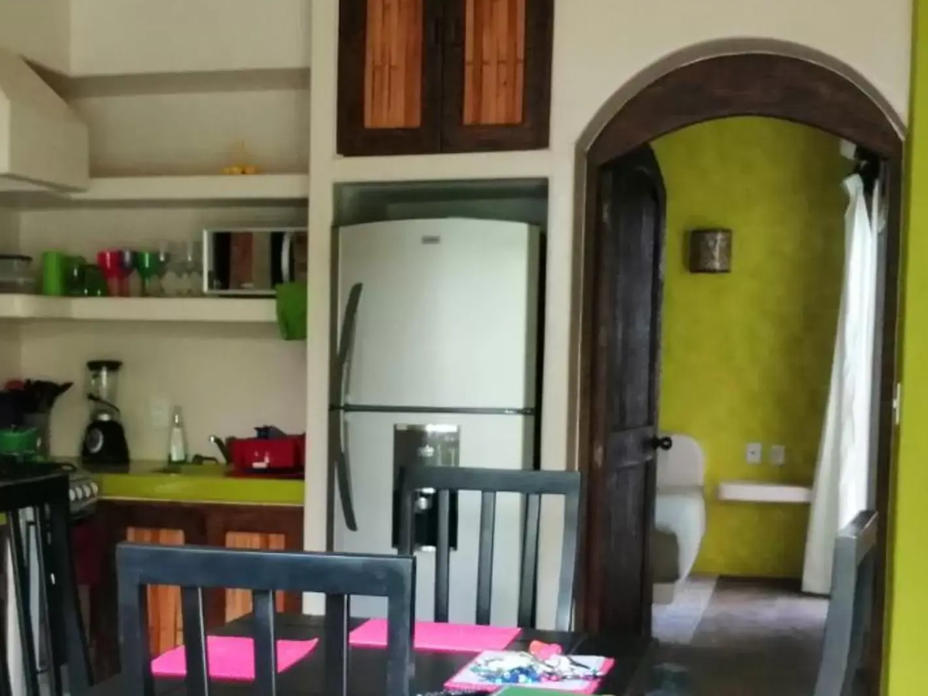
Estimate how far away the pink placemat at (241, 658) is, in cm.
255.5
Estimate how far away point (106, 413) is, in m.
5.078
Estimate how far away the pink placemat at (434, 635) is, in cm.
282.2
